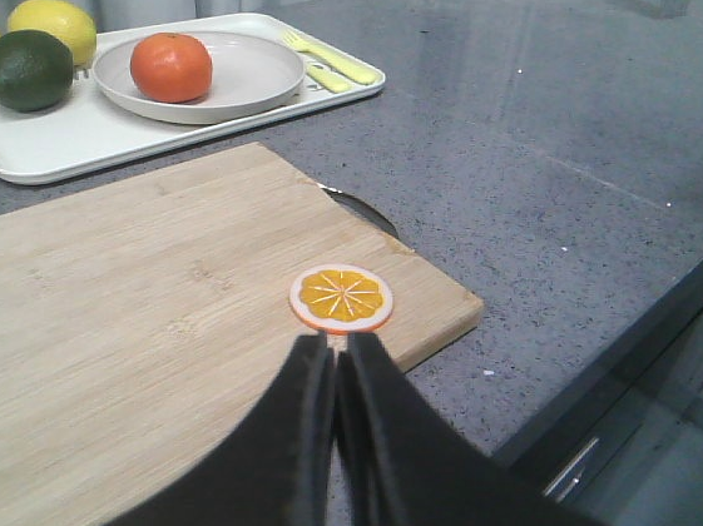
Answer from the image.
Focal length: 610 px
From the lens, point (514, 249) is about 42.6 centimeters away.
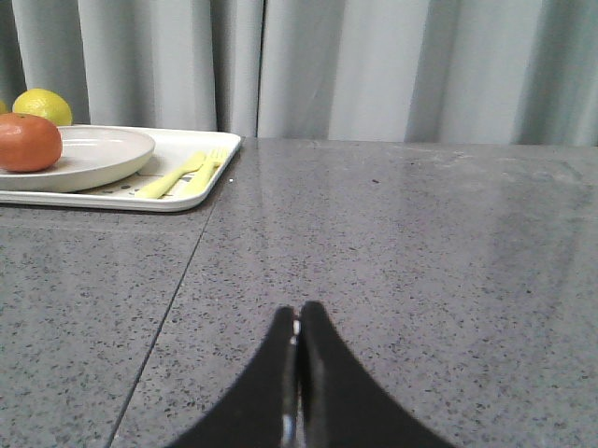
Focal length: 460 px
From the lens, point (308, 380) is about 8.5 centimeters away.
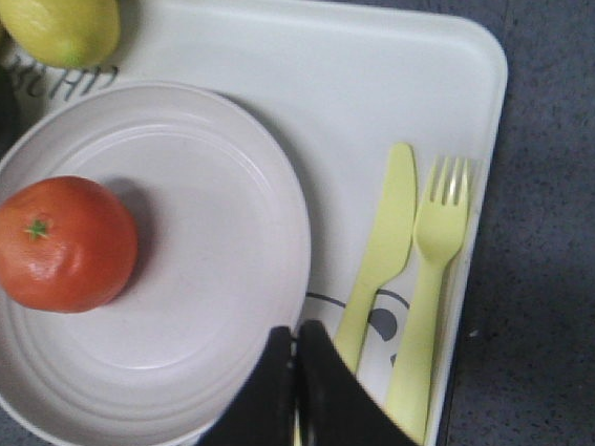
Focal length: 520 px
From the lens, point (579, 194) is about 27.2 centimeters away.
